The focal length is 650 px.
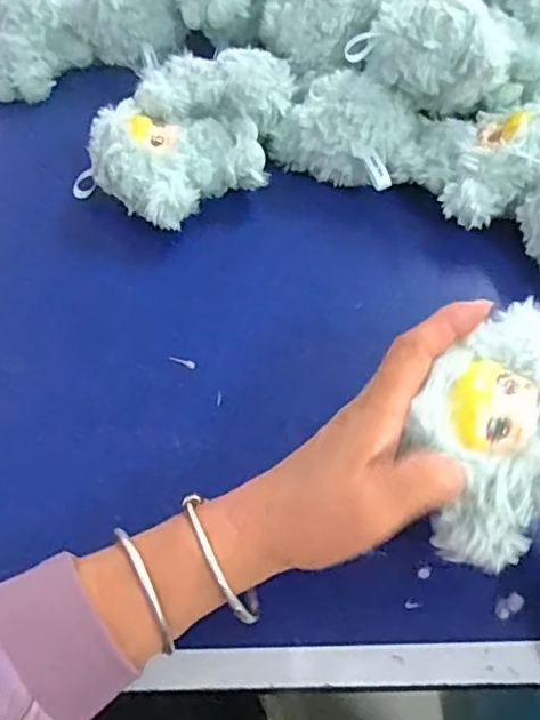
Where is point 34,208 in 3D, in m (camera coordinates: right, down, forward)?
(-0.193, -0.124, 0.534)

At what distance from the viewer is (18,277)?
0.494 m

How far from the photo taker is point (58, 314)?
478mm

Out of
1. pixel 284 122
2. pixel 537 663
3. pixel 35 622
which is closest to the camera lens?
pixel 35 622

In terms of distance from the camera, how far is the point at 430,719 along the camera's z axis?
0.780 m

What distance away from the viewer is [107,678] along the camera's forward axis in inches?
11.95

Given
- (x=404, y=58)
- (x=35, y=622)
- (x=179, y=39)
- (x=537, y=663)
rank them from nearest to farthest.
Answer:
(x=35, y=622) < (x=537, y=663) < (x=404, y=58) < (x=179, y=39)

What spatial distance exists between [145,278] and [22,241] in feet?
0.354

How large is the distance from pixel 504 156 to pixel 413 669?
0.336 m

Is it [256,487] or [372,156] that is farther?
[372,156]

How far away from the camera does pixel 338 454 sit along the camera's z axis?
0.971 ft

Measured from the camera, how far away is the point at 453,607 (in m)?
0.343

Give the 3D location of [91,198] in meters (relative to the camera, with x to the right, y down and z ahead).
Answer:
(-0.148, -0.135, 0.540)

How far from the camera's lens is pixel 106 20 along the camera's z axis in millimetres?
608

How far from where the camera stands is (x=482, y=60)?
439 millimetres

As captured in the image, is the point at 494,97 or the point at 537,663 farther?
the point at 494,97

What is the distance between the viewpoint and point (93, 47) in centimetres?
64.8

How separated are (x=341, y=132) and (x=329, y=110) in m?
0.019

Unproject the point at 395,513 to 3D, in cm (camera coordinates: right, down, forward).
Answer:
(5.3, 6.5, 27.3)

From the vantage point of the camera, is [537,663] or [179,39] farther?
[179,39]

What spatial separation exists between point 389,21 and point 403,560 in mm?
376

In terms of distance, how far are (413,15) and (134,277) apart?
0.911 feet

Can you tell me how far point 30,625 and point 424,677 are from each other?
7.59 inches
